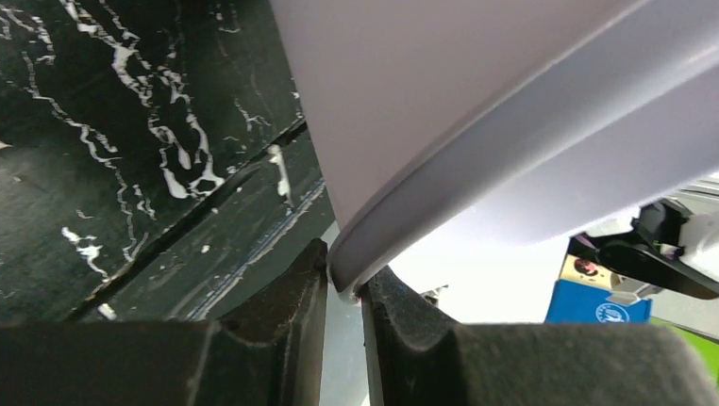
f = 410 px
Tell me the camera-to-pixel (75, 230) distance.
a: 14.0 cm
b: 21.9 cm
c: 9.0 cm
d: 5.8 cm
b
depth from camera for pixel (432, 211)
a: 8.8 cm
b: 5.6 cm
a
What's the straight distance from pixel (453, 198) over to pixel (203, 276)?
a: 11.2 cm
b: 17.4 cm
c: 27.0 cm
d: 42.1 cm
c
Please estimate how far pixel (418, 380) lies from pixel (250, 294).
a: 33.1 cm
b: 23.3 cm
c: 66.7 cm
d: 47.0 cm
a
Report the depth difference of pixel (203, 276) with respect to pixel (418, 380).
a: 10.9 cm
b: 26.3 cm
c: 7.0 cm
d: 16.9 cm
b
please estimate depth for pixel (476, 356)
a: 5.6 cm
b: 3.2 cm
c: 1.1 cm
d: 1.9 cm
b
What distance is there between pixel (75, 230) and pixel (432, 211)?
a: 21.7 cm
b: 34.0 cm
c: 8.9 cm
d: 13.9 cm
a
